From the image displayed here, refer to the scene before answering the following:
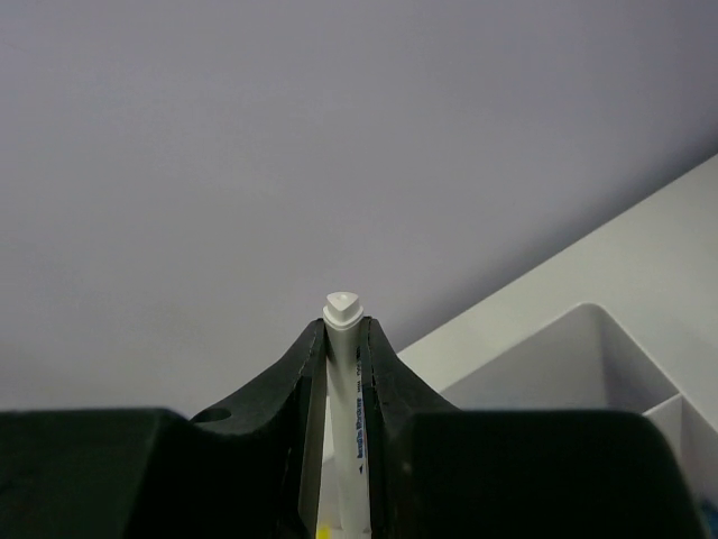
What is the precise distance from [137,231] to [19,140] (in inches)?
3.83

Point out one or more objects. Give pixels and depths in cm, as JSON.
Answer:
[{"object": "thin white pen", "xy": [342, 371], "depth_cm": 15.7}]

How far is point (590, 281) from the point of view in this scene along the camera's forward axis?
381 millimetres

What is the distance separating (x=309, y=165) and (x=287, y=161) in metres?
0.017

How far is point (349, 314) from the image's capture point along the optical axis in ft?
0.487

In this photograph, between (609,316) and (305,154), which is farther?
(305,154)

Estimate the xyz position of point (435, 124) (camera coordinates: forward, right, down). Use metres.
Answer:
(0.361, 0.061, -0.121)

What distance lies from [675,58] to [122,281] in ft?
1.664

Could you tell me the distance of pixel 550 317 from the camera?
1.236 feet

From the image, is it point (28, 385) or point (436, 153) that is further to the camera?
point (28, 385)

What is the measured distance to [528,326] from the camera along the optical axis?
1.250 feet

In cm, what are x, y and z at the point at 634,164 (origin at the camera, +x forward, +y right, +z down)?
(41.5, 25.8, -10.2)

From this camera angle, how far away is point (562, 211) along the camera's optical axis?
0.424 m

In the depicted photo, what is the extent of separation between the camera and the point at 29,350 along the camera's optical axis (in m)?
0.388

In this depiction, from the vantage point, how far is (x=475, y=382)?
0.700 ft

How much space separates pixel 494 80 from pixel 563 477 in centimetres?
37.5

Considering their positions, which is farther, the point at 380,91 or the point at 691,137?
the point at 691,137

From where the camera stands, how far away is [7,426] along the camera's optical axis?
0.034 m
